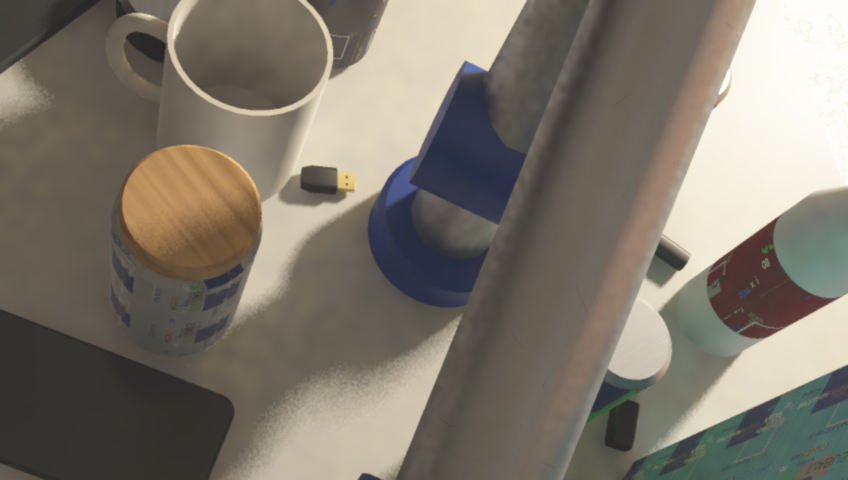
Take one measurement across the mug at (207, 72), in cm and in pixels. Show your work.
Real size: about 12.7 cm
Opposite edges: (107, 36), (315, 112)
Size in the image = sqrt((315 - 107)^2 + (112 - 36)^2) = 221 px
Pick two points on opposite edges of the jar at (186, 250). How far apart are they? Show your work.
Real size: about 7.0 cm
Opposite edges: (110, 248), (256, 252)
Size in the image = sqrt((256 - 110)^2 + (252 - 248)^2) = 146 px
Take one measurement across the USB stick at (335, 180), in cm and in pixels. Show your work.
Real size: about 3.4 cm
Opposite edges: (301, 177), (354, 183)
Size in the image = sqrt((354 - 301)^2 + (183 - 177)^2) = 53 px
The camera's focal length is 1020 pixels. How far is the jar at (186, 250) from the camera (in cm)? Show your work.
Distance from the camera = focal length * real size / size in the image = 1020 * 7.0 / 146 = 48.9 cm
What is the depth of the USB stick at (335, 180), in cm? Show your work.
Distance from the camera = focal length * real size / size in the image = 1020 * 3.4 / 53 = 65.4 cm
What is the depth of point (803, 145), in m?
0.793
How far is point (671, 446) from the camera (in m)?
0.597
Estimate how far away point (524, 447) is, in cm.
35.0
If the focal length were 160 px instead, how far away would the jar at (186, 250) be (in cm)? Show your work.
Distance from the camera = focal length * real size / size in the image = 160 * 7.0 / 146 = 7.7 cm
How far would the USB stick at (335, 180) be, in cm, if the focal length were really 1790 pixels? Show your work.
Distance from the camera = focal length * real size / size in the image = 1790 * 3.4 / 53 = 114.8 cm
